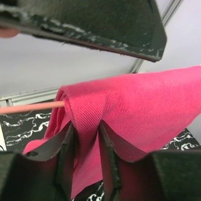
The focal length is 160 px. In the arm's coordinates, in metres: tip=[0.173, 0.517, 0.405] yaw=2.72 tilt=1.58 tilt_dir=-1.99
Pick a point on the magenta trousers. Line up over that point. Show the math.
Magenta trousers: at (141, 100)
Spot straight below the gripper: (86, 123)
Gap right in the image ≈ 0.046 m
Gap up in the image ≈ 0.017 m
Image right, in the arm's axes = (cos(yaw), sin(yaw)) = (cos(2.72), sin(2.72)) = (-0.912, 0.409)
Image up, in the arm's axes = (-sin(yaw), cos(yaw)) = (-0.409, -0.912)
Move = gap right × image right + gap up × image up = 0.046 × (-0.912, 0.409) + 0.017 × (-0.409, -0.912) = (-0.049, 0.003) m
Target = tip + move = (0.173, 0.517) + (-0.049, 0.003) = (0.124, 0.520) m
Distance to move = √((-0.049)² + 0.003²) = 0.049 m
Lined up already (within 0.02 m)? 0.049 ≥ 0.02, so no
